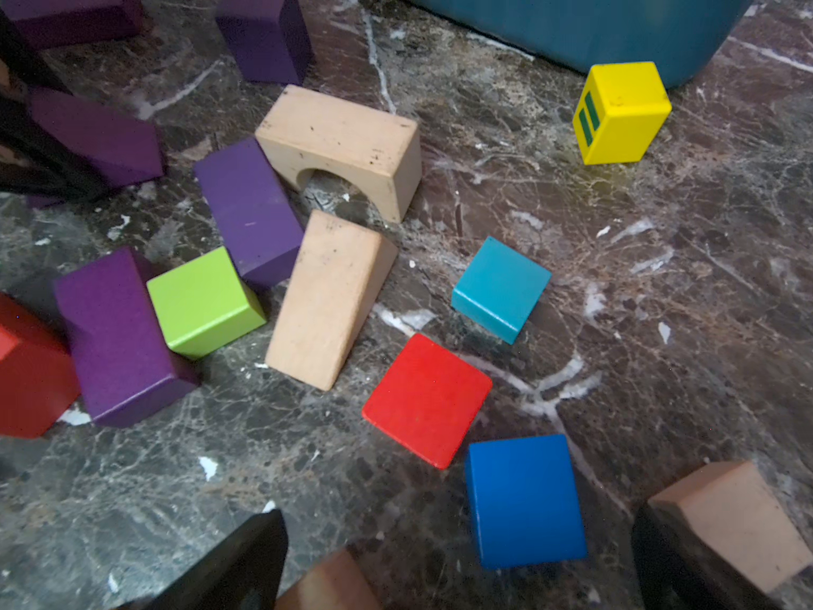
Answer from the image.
the yellow cube at (622, 109) axial distance ahead of gripper:
0.114 metres
the green cube at (207, 309) forward separation from the gripper tips along the gripper's axis:
0.058 metres
approach-axis distance from the fingertips to the blue block at (519, 477):
0.011 metres
Hand cam up/down from the tool axis for the yellow cube at (622, 109):
up
side shift to align with the yellow cube at (622, 109):
right 0.071 metres
fingertip-to-green cube at (207, 309) lateral offset:
left 0.092 metres
